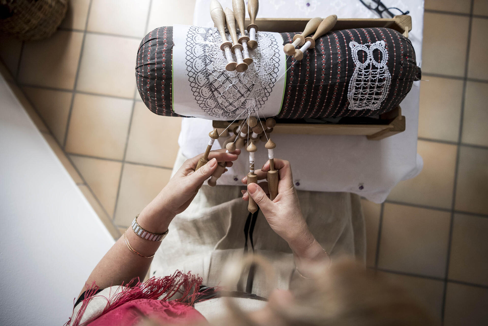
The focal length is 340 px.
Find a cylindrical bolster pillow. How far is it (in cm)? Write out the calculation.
Pixel: (309, 79)
Edge pixels: (135, 76), (418, 73)
Apparent span = sqrt((418 - 135)**2 + (76 - 73)**2) = 283 px
Physical span ~ 40.7 cm
Depth = focal length * physical span / apparent span = 340 * 40.7 / 283 = 48.9 cm
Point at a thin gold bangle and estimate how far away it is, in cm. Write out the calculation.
Pixel: (132, 249)
Edge pixels: (123, 238), (152, 257)
Apparent span = sqrt((152 - 123)**2 + (257 - 238)**2) = 35 px
Physical span ~ 5.5 cm
Depth = focal length * physical span / apparent span = 340 * 5.5 / 35 = 53.4 cm
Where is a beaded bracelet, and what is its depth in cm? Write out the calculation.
Pixel: (147, 232)
Edge pixels: (131, 225), (163, 238)
Apparent span = sqrt((163 - 131)**2 + (238 - 225)**2) = 35 px
Physical span ~ 5.6 cm
Depth = focal length * physical span / apparent span = 340 * 5.6 / 35 = 54.4 cm
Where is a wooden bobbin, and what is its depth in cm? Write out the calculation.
Pixel: (252, 179)
Edge pixels: (252, 141), (252, 212)
Apparent span = 212 - 141 = 71 px
Physical span ~ 10.7 cm
Depth = focal length * physical span / apparent span = 340 * 10.7 / 71 = 51.2 cm
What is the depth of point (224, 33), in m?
0.47
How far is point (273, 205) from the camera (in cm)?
50.5
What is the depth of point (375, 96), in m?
0.50
